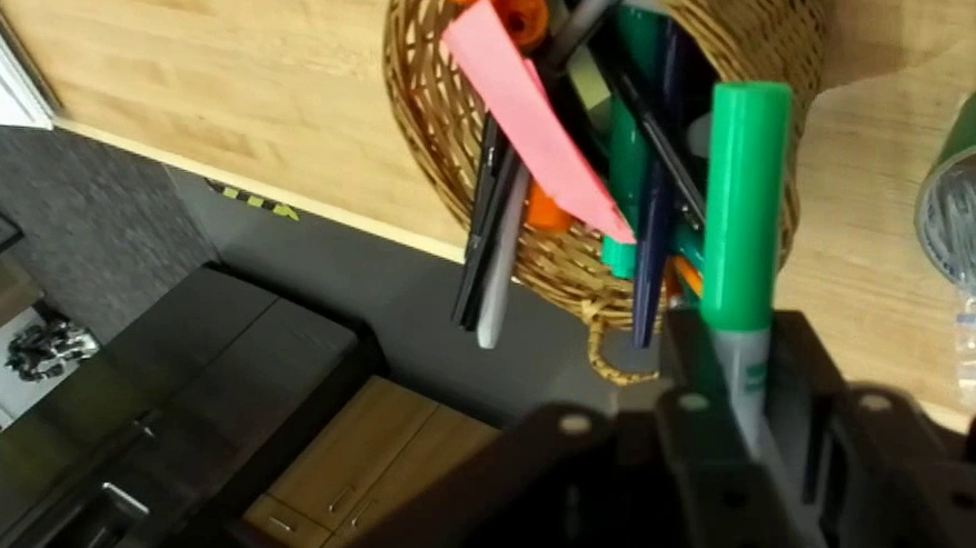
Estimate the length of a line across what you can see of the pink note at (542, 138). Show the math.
Real size ≈ 8.7 cm
Opposite edges: (461, 14), (603, 231)
Size in the image = √((603 − 461)² + (231 − 14)²) = 259 px
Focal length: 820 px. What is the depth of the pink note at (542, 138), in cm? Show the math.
Depth = focal length × real size ÷ size in the image = 820 × 8.7 ÷ 259 = 27.5 cm
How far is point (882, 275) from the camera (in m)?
0.409
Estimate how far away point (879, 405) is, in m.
0.126
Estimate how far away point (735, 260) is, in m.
0.153
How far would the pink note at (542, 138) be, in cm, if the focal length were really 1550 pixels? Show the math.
Depth = focal length × real size ÷ size in the image = 1550 × 8.7 ÷ 259 = 52.1 cm
